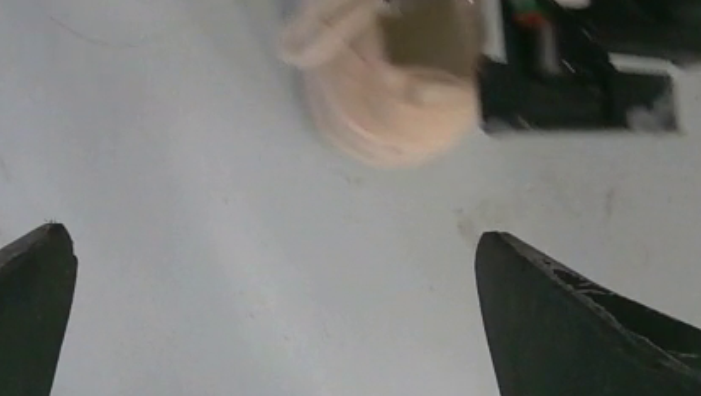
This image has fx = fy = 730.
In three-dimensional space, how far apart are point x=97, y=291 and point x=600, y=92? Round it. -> approx 24 centimetres
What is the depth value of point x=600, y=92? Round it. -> Its depth is about 23 centimetres.
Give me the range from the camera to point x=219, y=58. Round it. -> Depth: 35 centimetres.
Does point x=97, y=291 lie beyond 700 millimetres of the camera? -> no
